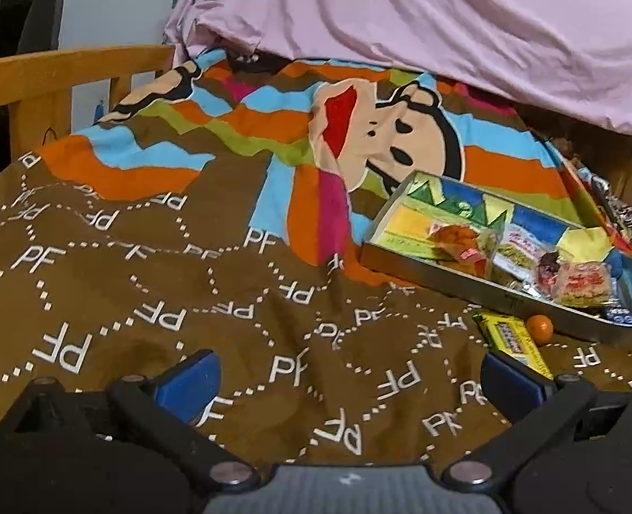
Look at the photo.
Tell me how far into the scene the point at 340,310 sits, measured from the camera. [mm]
351 millimetres
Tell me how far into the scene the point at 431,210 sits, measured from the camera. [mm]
584 millimetres
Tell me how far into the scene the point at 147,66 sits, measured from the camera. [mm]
689 millimetres
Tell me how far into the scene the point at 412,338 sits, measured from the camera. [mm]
305 millimetres
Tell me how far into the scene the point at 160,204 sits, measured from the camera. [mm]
357 millimetres
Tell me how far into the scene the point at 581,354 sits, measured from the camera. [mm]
339 millimetres
